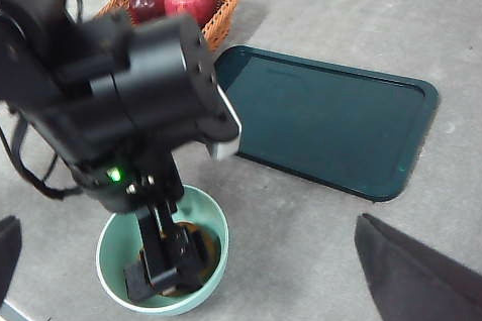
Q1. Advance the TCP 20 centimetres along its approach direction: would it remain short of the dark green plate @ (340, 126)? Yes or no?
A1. Yes

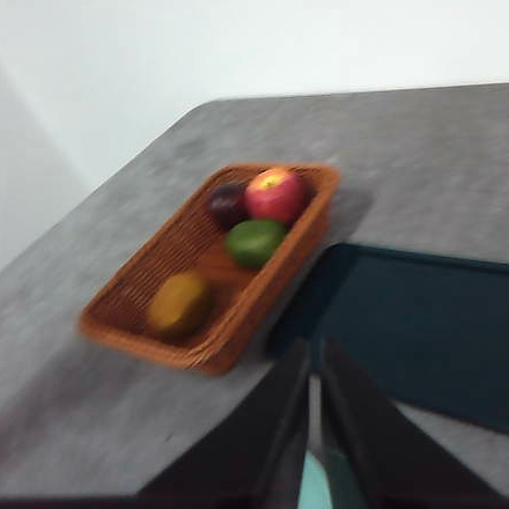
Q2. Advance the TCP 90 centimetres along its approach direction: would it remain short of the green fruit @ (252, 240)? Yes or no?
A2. No

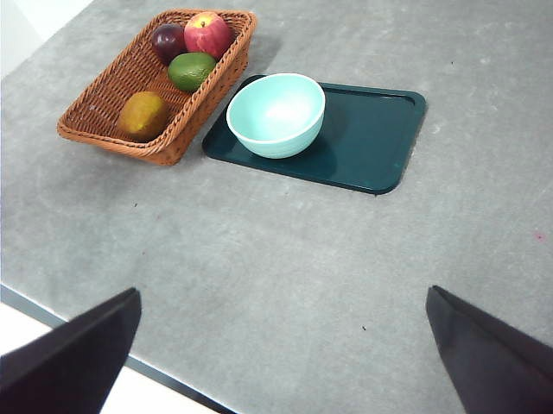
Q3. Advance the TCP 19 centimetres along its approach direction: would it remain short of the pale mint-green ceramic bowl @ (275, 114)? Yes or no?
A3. Yes

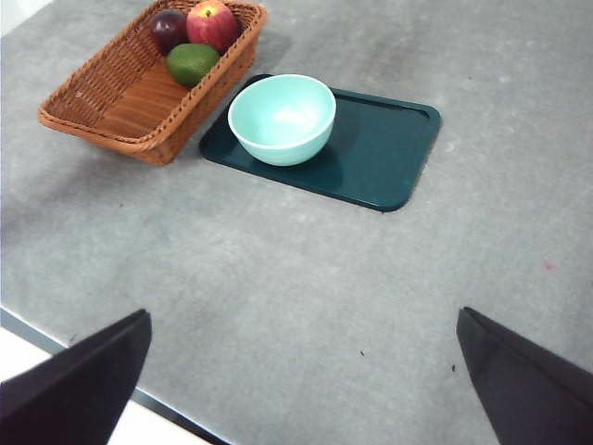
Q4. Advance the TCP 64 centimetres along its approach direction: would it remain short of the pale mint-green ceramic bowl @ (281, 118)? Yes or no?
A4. No

